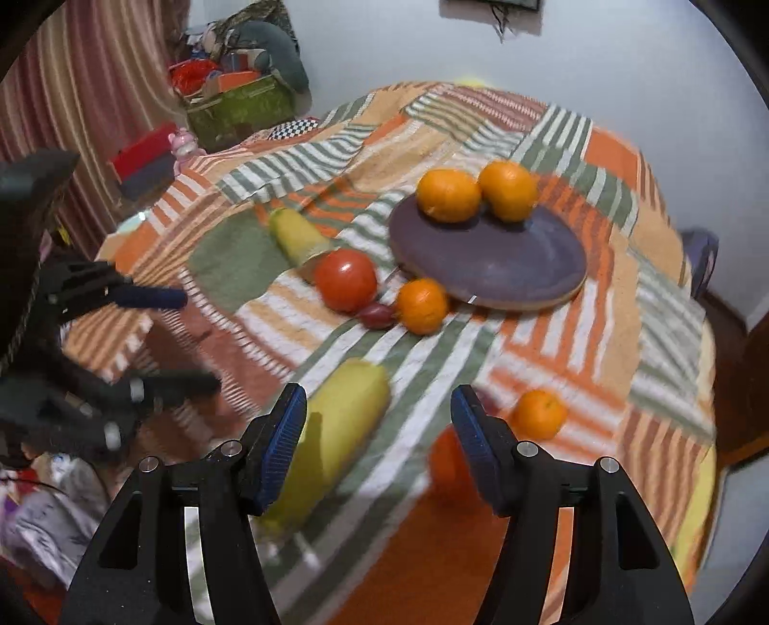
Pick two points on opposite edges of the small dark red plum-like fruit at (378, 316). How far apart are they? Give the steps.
Physical size ≈ 2.8 cm
Edge pixels: (356, 316), (395, 316)
Size in pixels = 395 − 356 = 39 px
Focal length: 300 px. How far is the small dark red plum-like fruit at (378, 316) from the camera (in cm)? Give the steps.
Distance from the camera = focal length × physical size ÷ size in pixels = 300 × 2.8 ÷ 39 = 21.5 cm
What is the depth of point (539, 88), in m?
0.783
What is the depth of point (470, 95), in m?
0.429
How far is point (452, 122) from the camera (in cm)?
39.7
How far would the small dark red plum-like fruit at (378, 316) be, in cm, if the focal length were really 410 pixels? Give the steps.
Distance from the camera = focal length × physical size ÷ size in pixels = 410 × 2.8 ÷ 39 = 29.4 cm
